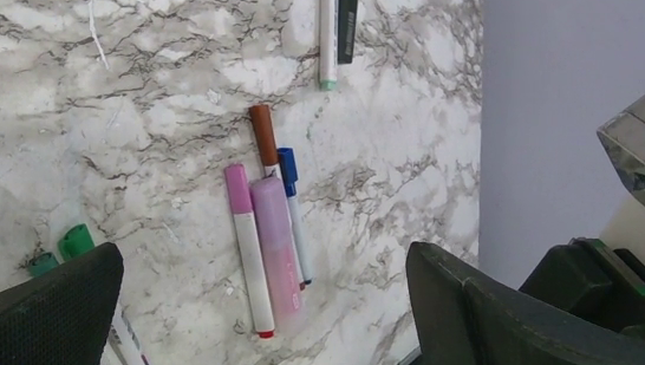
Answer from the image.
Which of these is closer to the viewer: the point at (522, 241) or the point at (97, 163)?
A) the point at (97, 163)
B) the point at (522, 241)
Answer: A
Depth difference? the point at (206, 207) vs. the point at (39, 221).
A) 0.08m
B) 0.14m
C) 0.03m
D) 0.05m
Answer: A
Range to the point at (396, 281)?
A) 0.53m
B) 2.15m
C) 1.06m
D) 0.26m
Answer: A
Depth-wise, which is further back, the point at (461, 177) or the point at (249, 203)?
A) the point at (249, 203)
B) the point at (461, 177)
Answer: B
